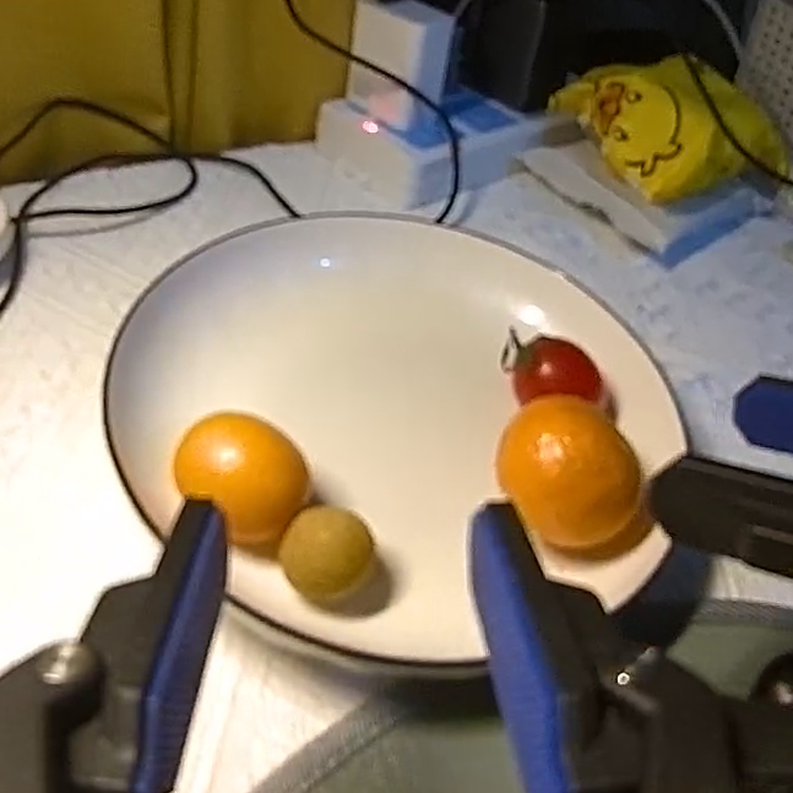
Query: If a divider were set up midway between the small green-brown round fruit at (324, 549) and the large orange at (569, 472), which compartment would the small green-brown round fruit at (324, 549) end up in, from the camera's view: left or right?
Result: left
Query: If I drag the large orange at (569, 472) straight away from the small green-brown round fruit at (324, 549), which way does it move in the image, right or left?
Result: right
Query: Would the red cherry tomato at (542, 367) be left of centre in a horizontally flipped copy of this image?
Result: yes
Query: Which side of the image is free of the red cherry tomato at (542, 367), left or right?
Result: left
